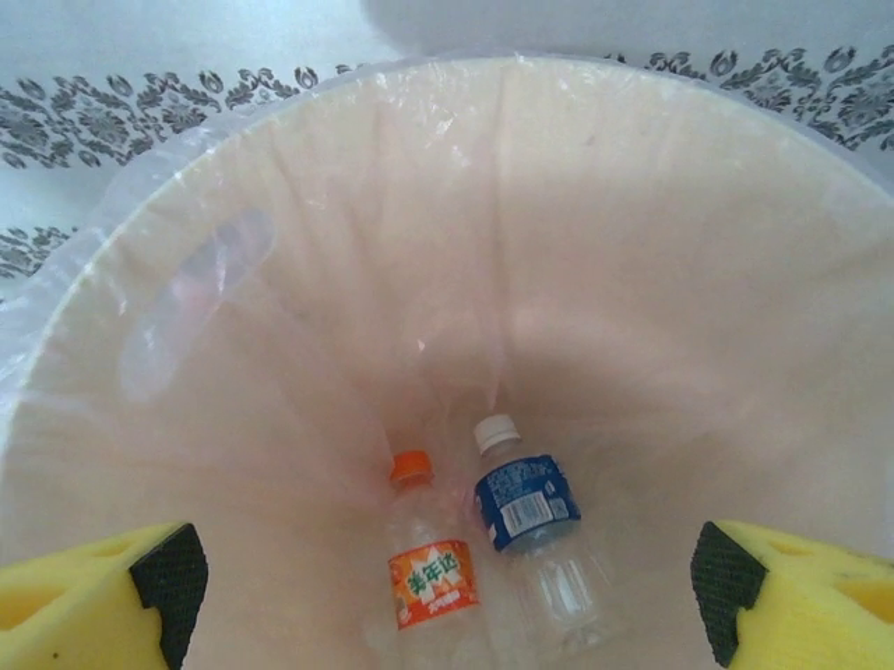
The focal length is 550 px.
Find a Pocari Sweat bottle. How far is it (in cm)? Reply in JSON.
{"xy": [525, 503], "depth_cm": 33.7}
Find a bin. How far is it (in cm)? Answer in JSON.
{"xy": [601, 250], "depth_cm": 24.2}
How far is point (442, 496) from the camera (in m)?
0.38
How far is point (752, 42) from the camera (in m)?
0.29
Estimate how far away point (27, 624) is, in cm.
6.1
